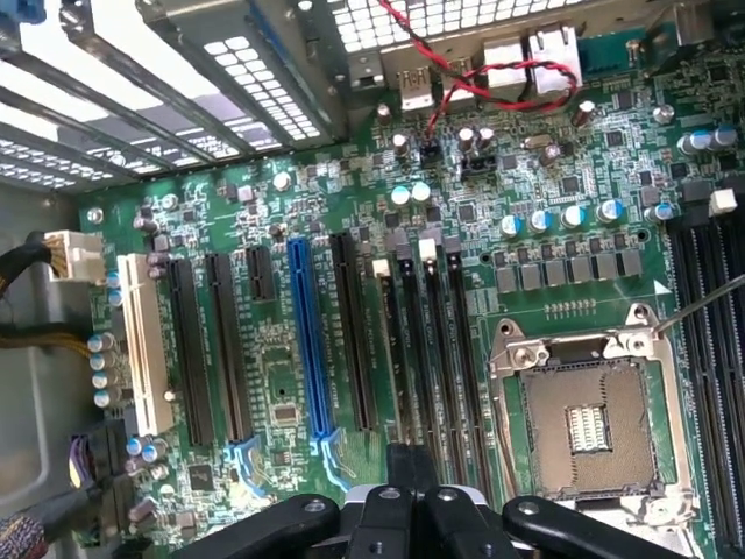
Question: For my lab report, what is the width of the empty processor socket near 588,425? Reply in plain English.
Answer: Best guess: 1.9 inches.

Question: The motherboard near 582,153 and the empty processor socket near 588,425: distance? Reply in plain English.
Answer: Straight line: 4.7 inches.

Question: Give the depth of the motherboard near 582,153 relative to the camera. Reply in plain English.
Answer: Looks like 7.9 inches.

